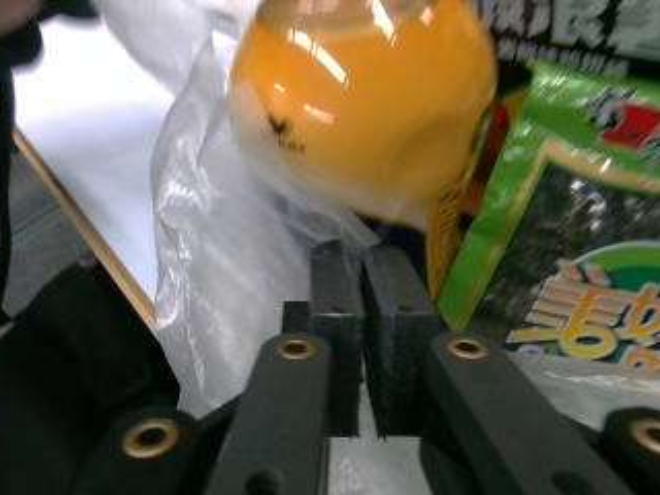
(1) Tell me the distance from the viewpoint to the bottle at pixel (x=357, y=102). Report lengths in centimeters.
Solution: It's 8.4cm away.
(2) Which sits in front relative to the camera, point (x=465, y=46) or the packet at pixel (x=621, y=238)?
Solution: Point (x=465, y=46), by the look of it.
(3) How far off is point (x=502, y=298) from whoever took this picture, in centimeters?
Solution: Somewhere near 13.6cm.
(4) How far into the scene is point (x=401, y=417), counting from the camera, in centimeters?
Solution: 8.0cm, roughly.
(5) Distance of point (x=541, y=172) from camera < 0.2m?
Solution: yes
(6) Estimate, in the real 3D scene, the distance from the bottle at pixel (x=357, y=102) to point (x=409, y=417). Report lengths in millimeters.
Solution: Estimated: 58mm.
